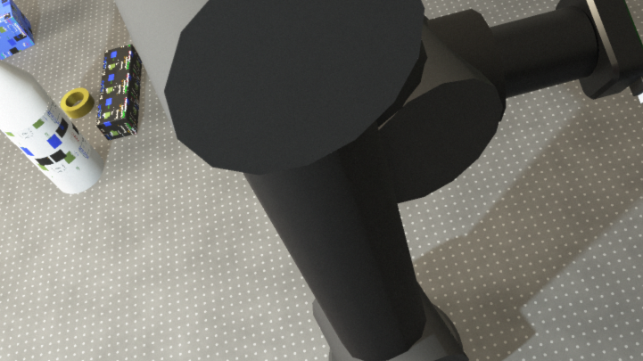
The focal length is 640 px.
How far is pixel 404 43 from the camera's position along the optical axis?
0.852ft

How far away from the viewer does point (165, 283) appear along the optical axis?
0.825 metres

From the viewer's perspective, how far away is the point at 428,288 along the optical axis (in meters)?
0.744

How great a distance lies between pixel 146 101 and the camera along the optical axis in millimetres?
1024

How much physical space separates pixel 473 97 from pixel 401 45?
156 millimetres

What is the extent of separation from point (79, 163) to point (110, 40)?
318mm

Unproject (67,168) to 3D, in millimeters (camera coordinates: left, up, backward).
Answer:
(359, 18, -900)

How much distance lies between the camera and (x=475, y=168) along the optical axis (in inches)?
32.27

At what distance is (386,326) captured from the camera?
505mm

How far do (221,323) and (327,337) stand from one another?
197mm

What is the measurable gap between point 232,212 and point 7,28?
60.1 cm

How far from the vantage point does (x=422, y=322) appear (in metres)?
0.565

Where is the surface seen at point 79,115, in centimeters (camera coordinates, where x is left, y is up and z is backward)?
(39.2, 10.6, -103.2)

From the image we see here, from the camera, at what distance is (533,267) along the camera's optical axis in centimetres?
73.0

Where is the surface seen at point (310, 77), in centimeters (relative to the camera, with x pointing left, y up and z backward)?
(0.4, 4.1, -25.0)

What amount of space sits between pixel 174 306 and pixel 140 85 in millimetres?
414

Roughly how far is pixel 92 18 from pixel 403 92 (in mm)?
974

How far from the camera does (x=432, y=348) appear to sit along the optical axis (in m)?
0.565
